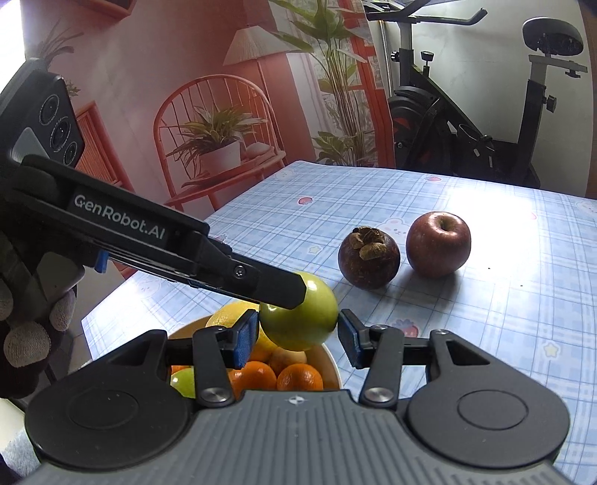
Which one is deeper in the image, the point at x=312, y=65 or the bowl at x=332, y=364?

point at x=312, y=65

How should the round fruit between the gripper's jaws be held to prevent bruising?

With gentle, even pressure.

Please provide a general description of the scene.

A gripper holds a round, yellow-green fruit above a bowl of assorted fruit on a table covered with a checked cloth. Two dark, reddish-brown round items rest farther back on the table. Behind it are an exercise bike and a reddish backdrop showing a chair and leafy plants.

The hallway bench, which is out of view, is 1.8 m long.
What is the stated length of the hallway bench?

1.8 m

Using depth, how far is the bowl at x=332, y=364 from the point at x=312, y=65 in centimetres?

98.8

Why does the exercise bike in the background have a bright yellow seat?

The seat of the exercise bike is black, not bright yellow.

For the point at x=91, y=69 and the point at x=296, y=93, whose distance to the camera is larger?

point at x=296, y=93

